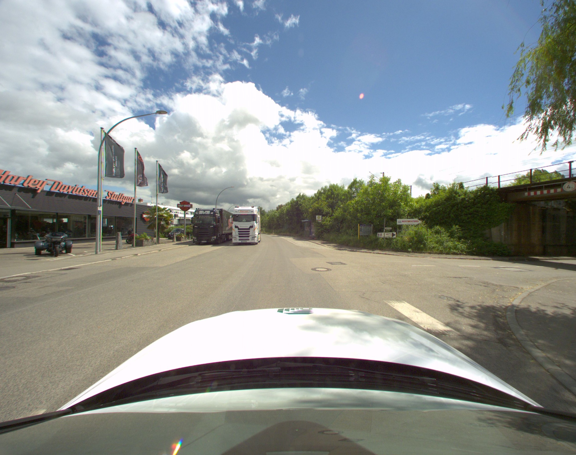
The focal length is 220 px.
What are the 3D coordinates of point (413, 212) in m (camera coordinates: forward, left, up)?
(22.84, -12.83, 1.48)

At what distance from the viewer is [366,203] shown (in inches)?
821

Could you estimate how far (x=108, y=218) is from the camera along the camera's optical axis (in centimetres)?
2993

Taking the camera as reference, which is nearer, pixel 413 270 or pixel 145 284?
pixel 145 284

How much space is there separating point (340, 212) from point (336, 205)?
474cm

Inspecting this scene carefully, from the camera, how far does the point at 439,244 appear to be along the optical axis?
56.8 feet

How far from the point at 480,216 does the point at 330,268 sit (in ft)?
58.6

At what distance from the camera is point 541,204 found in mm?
19733

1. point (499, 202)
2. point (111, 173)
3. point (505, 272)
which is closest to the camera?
point (505, 272)

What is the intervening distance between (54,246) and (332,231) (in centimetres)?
2433

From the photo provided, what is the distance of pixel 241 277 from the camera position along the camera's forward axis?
709 centimetres

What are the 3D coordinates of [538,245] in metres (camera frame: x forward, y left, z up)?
(18.39, -21.00, -1.66)

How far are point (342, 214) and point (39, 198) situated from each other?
27766 mm

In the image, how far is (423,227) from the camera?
20.1 metres

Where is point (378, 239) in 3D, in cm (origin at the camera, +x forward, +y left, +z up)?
(1850, -740, -109)

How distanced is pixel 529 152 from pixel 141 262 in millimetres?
15189

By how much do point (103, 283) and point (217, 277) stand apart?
321 cm

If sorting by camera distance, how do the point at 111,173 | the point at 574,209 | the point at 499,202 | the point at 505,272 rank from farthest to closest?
1. the point at 574,209
2. the point at 499,202
3. the point at 111,173
4. the point at 505,272

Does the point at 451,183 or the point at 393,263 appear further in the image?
the point at 451,183

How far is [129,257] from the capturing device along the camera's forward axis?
12571 mm

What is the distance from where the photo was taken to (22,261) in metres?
9.93

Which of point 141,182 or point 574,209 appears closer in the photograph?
point 141,182

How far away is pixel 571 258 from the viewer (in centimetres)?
1751
